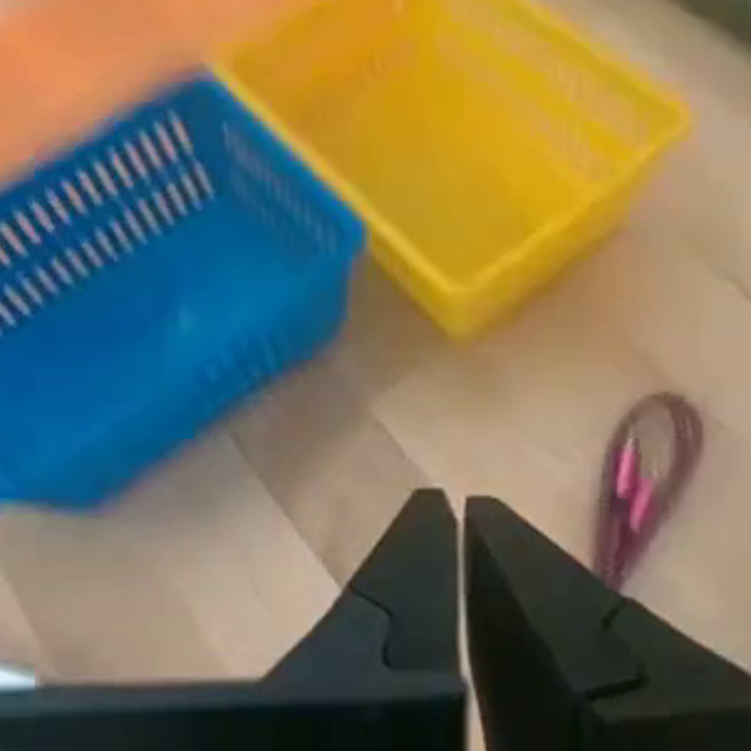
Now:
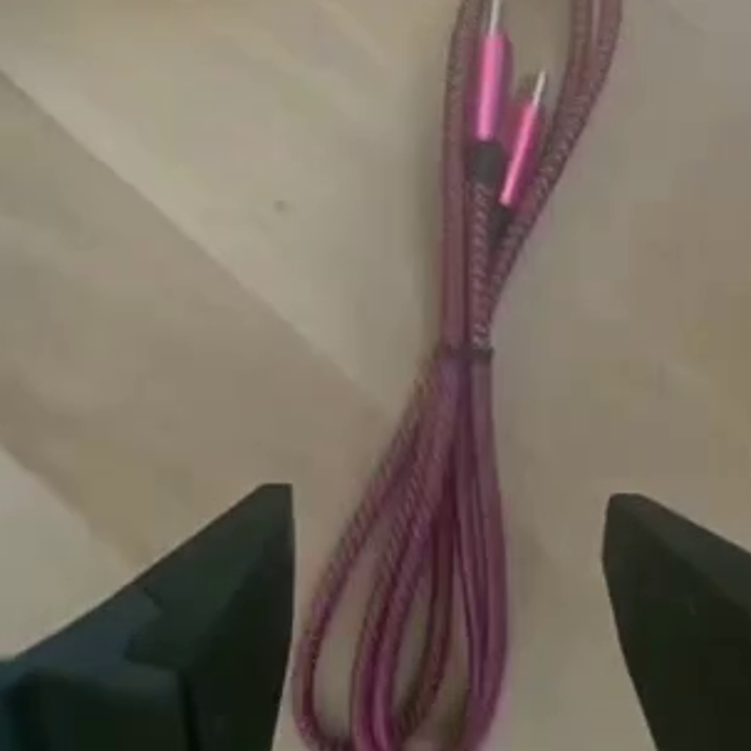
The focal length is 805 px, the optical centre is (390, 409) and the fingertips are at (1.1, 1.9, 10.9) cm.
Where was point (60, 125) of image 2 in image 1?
[415, 463]
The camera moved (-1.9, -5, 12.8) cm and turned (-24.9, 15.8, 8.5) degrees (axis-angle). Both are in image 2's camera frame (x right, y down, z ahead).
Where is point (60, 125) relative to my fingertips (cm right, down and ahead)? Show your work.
Same point in image 1: (415, 463)
Lens distortion: small
Corrected for the turn = (415, 463) rotated by (24.9, -15.8, -8.5) degrees = (160, 107)
Disparity in x = 160 − 60 = 100 px
Pixels from centre = 160 − 390 = -230 px
Depth = (focal length × move right − pixels from centre × move ahead) / disparity = (805 × (-1.9) − (-230) × 12.8) / 100 = (-1529.5 − (-2944)) / 100 = 1414.5 / 100 = 14.1 cm
Right of the camera = (x − centre x) × depth / focal length = (60 − 390) × 14.1 / 805 = -5.8 cm
Down from the camera = (y − centre y) × depth / focal length = (125 − 409) × 14.1 / 805 = -5.0 cm
Offset = (right, down, depth) − fingertips = (-5.8, -5.0, 14.1) − (1.1, 1.9, 10.9) = (-6.9, -6.9, 3.2) cm
Between the fingers? no
